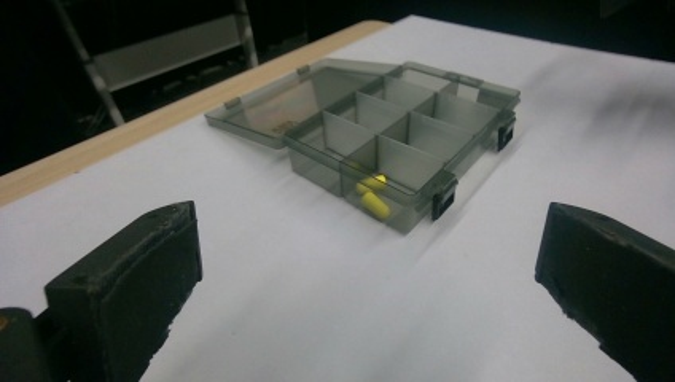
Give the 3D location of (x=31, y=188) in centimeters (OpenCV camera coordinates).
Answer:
(-30.4, -0.3, 34.0)

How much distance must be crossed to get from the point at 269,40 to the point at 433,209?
2.073 metres

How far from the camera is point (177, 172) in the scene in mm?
330

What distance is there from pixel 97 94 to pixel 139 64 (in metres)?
0.220

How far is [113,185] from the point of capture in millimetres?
321

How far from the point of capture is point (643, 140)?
337mm

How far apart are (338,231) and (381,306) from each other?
6.9 cm

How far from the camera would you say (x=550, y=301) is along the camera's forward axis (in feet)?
0.721

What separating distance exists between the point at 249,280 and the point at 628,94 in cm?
46.9

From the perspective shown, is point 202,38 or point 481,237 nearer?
point 481,237

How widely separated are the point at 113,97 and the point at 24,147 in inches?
20.72

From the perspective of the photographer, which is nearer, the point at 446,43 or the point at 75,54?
the point at 446,43

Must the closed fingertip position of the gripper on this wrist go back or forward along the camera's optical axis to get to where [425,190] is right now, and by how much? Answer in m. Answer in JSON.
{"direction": "forward", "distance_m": 0.127}

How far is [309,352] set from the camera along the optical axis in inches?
8.00

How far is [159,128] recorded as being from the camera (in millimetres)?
407

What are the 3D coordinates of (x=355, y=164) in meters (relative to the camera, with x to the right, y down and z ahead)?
(0.015, -0.021, 0.281)

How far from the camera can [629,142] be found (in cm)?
33.6

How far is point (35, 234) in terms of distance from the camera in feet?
0.917

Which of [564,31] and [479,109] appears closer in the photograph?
[479,109]

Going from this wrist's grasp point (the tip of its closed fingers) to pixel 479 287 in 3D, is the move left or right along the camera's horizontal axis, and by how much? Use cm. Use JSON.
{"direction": "right", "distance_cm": 8.5}

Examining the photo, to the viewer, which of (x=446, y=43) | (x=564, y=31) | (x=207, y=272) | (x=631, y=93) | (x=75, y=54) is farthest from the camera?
(x=75, y=54)

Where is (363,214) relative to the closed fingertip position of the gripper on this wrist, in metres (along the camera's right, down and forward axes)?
(0.011, 0.011, 0.166)

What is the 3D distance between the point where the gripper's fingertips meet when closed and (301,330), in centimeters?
13.0

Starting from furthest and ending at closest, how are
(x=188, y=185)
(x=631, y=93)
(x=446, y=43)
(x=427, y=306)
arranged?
(x=446, y=43), (x=631, y=93), (x=188, y=185), (x=427, y=306)

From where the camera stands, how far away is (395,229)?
0.265 m

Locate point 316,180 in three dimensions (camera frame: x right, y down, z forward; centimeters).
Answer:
(-1.9, -0.9, 30.4)

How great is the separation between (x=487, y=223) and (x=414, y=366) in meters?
0.128
